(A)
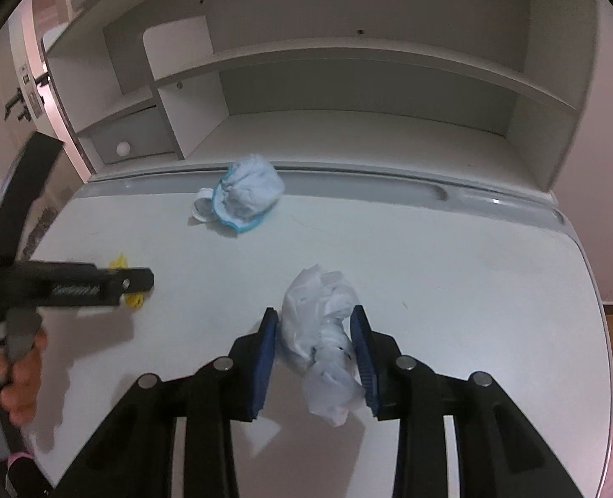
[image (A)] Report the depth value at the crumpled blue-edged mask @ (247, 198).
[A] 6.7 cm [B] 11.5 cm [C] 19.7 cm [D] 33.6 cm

[C]

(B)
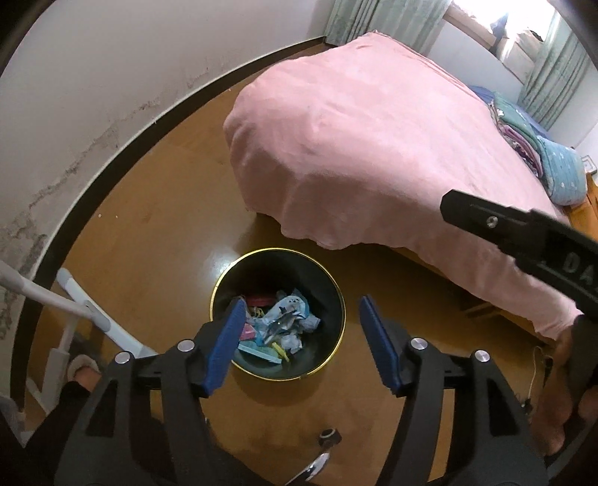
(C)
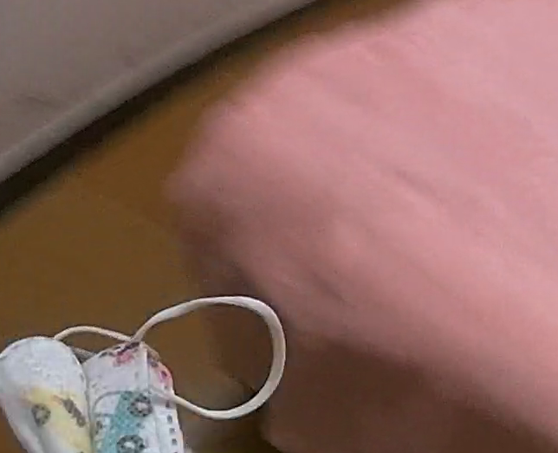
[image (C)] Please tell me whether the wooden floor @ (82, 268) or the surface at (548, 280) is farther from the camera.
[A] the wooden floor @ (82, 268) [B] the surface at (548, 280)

[A]

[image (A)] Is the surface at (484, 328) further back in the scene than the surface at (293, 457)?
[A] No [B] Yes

[B]

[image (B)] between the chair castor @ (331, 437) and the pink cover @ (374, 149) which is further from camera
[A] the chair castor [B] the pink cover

[A]

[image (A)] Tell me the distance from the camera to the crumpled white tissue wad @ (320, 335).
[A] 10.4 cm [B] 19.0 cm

[A]

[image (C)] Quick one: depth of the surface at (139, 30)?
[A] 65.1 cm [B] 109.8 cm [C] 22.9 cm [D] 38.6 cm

[B]

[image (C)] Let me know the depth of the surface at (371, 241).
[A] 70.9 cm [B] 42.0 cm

[B]

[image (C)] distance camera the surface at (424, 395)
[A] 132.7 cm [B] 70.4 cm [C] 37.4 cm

[C]

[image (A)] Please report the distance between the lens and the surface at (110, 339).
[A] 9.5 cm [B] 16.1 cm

[B]

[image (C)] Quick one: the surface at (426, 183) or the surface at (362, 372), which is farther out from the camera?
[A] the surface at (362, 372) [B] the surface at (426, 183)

[B]

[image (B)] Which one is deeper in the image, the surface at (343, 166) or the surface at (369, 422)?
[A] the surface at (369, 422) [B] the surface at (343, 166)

[A]

